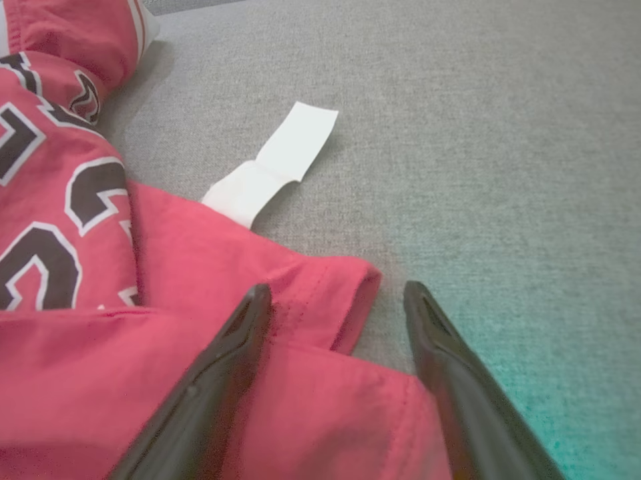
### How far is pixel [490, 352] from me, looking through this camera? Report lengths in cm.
9 centimetres

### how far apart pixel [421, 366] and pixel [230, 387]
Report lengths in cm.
5 centimetres

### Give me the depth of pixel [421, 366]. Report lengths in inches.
3 inches

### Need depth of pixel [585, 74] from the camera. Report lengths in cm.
15 centimetres

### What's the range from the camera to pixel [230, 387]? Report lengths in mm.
77 millimetres

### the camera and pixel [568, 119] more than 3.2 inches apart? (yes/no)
Yes

